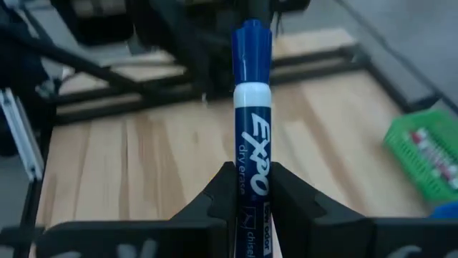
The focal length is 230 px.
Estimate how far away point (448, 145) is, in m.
0.427
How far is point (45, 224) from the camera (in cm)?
35.6
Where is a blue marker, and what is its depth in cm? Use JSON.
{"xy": [252, 129], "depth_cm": 8.8}
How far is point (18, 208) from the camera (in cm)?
36.5
